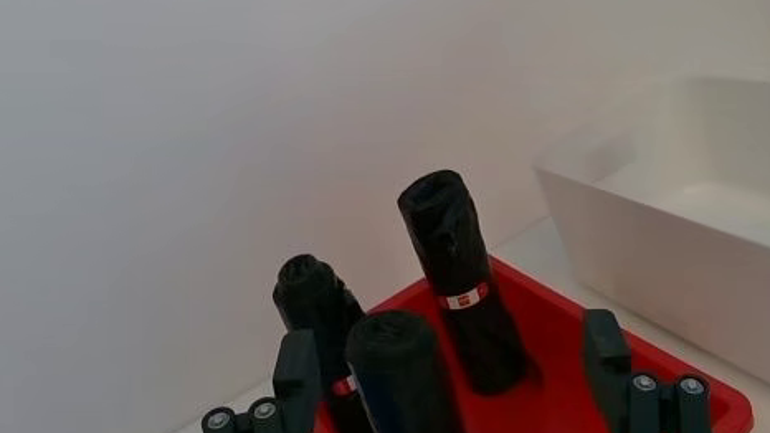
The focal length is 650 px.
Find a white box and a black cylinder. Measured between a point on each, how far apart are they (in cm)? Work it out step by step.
White box: at (671, 194), depth ≈ 60.7 cm
Black cylinder: at (392, 347), depth ≈ 27.6 cm
Gap in the image plane ≈ 24.7 cm
Depth gap = 60.7 − 27.6 = 33.1 cm
Total distance = √(gap in the image plane² + depth gap²) = √(24.7² + 33.1²) = 41.3 cm
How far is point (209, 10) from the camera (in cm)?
47.4
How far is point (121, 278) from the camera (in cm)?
47.5
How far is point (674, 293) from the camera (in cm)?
42.9
